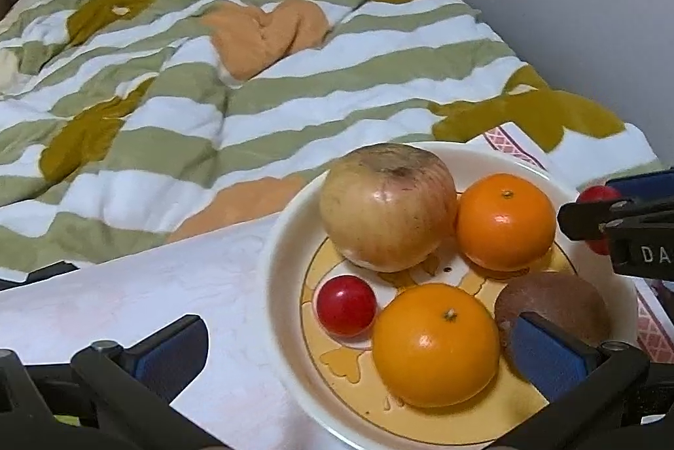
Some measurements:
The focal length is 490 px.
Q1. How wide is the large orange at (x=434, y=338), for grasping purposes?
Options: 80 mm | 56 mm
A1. 56 mm

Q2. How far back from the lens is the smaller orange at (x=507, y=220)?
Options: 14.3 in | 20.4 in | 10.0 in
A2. 10.0 in

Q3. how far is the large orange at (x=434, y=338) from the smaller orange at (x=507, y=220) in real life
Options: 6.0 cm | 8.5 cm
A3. 8.5 cm

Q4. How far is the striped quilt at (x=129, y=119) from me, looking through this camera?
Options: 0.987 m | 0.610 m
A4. 0.610 m

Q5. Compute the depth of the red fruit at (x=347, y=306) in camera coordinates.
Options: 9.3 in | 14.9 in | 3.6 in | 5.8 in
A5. 9.3 in

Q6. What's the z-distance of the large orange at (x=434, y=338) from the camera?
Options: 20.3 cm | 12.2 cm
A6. 20.3 cm

